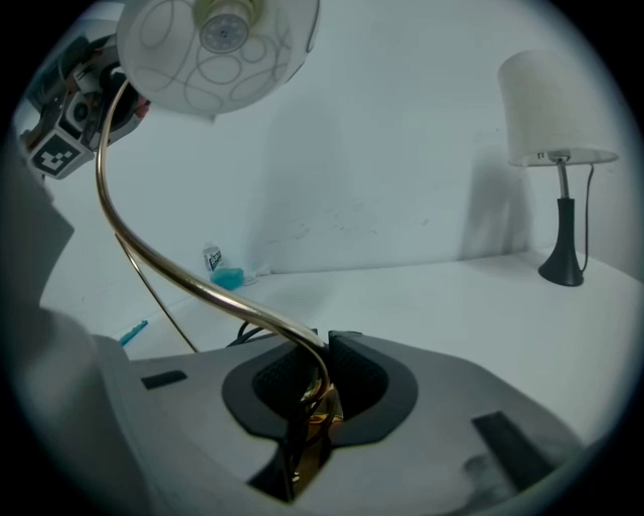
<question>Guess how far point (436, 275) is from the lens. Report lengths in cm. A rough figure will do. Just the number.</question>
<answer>27</answer>
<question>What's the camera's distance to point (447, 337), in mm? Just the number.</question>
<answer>136</answer>
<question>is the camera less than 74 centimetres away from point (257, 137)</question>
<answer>yes</answer>
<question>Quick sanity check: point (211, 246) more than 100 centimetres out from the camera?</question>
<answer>no</answer>
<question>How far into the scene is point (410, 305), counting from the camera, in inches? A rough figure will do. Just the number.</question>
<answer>8</answer>
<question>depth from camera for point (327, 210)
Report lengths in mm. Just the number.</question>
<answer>418</answer>
